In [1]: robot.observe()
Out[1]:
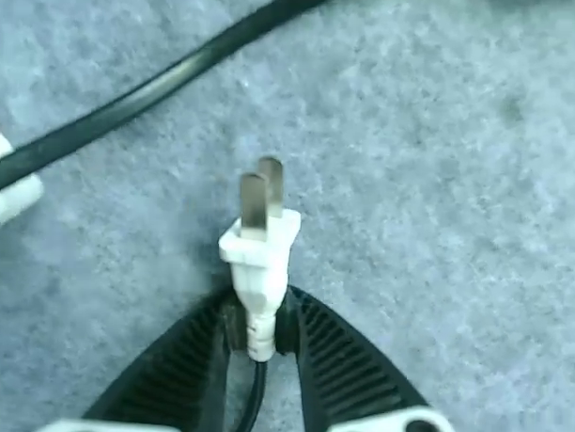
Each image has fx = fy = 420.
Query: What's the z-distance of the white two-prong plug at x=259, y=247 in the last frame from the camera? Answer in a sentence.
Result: The camera depth at the white two-prong plug at x=259, y=247 in the last frame is 3.7 in.
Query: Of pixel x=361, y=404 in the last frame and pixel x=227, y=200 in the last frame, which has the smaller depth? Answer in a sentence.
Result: The nearer to the camera, of pixel x=361, y=404 in the last frame and pixel x=227, y=200 in the last frame, is pixel x=361, y=404 in the last frame.
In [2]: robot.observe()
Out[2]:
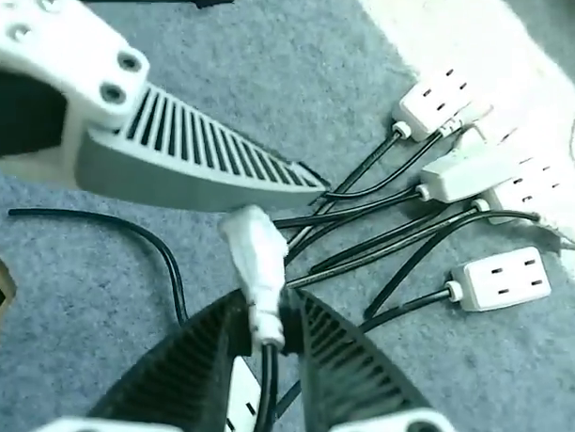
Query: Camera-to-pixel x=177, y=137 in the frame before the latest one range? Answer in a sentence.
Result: The distance from the camera to pixel x=177, y=137 in the frame before the latest one comes out to 3.9 in.
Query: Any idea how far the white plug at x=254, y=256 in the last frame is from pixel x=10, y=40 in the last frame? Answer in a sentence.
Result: The white plug at x=254, y=256 in the last frame and pixel x=10, y=40 in the last frame sit about 2.8 in from each other.
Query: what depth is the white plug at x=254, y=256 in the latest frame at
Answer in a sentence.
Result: In camera coordinates, the white plug at x=254, y=256 in the latest frame has a depth of 4.6 in.
